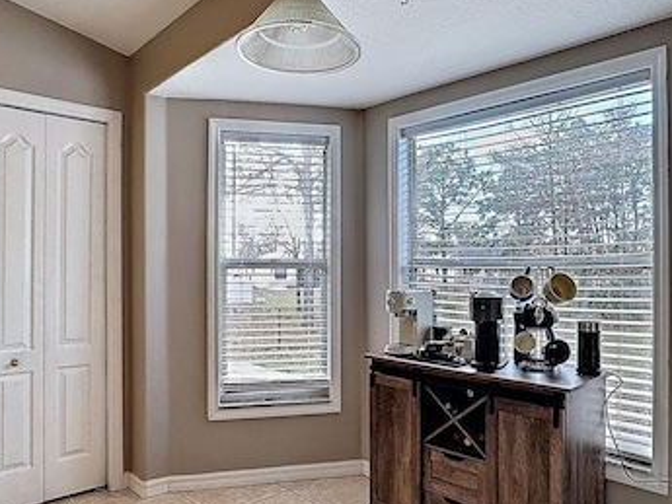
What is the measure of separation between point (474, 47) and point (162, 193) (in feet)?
6.02

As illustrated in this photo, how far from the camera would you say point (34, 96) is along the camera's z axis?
9.99ft

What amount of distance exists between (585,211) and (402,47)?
1068 millimetres

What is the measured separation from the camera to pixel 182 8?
2837 millimetres

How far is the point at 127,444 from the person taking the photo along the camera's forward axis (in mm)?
3325

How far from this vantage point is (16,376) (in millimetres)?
3007

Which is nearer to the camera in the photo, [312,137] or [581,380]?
[581,380]

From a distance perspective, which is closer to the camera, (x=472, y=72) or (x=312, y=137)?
(x=472, y=72)

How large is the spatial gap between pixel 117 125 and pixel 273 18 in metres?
2.21

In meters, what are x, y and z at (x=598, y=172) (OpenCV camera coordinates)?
(1.13, -0.34, 2.38)

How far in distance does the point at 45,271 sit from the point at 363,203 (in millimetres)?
1768

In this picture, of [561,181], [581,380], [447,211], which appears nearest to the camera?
[581,380]

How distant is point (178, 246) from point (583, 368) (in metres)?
2.21

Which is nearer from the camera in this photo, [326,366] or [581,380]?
[581,380]

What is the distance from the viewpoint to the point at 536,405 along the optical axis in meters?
2.04

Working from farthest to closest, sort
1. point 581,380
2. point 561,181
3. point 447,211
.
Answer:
point 447,211
point 561,181
point 581,380

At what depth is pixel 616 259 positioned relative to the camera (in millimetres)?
2298

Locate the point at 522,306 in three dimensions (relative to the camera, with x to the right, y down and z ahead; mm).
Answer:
(864, 252, 2545)

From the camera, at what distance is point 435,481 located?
2.40 metres

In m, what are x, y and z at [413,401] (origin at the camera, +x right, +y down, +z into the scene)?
(0.36, 0.67, 2.50)

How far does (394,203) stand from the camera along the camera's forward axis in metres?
3.26

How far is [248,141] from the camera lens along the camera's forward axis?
3.37 metres

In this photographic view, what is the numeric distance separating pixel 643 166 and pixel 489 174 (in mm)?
753
